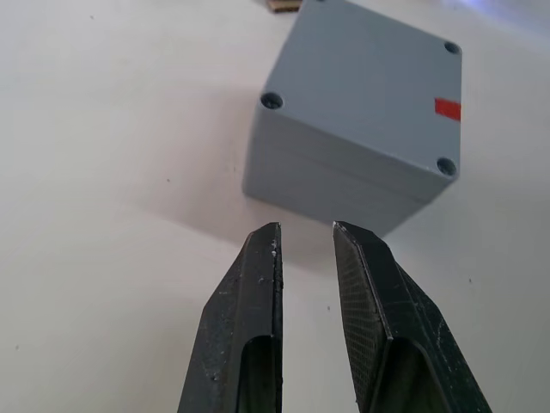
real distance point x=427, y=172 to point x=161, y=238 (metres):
0.104
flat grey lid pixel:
x=369, y=86
